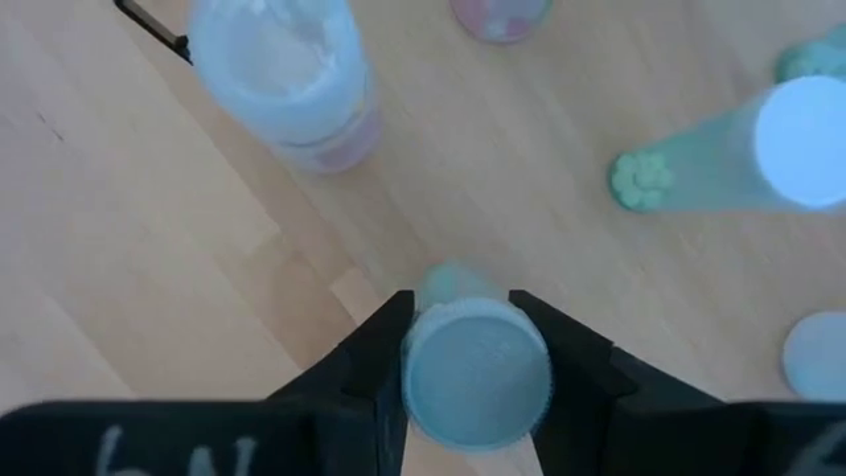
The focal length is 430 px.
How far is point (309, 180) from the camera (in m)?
0.14
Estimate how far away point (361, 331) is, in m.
0.08
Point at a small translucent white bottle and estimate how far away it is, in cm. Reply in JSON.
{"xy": [278, 53], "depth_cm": 8.0}
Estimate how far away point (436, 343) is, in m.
0.07
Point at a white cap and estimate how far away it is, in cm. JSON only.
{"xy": [800, 123], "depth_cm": 8.4}
